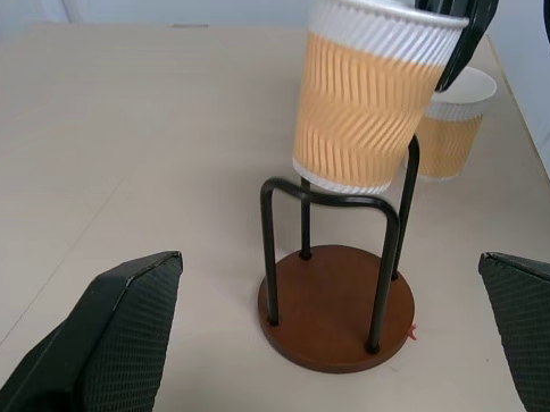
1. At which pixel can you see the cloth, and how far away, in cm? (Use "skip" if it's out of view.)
skip
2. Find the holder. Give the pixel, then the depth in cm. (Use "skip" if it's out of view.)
336,304, 29.1 cm
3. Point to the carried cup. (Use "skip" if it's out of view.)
369,99
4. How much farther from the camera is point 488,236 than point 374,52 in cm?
15.2 cm
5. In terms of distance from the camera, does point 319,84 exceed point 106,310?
Yes
